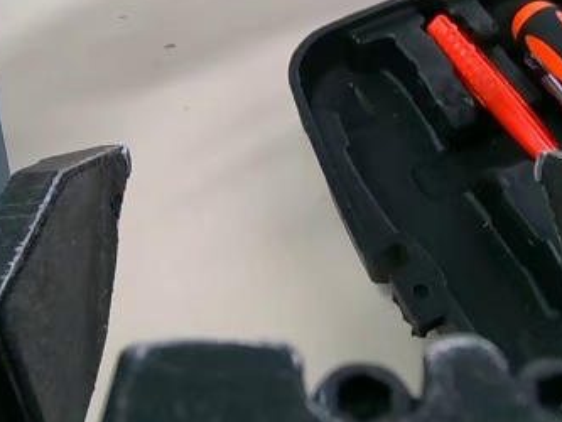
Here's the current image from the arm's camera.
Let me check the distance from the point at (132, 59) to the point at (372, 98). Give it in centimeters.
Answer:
12.2 cm.
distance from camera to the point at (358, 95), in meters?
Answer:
0.278 m.
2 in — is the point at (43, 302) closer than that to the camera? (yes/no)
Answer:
No.
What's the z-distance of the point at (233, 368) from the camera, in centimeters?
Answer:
5.3 cm.
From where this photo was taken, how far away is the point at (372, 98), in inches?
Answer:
10.9 in.
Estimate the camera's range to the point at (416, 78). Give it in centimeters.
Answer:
26.6 cm.
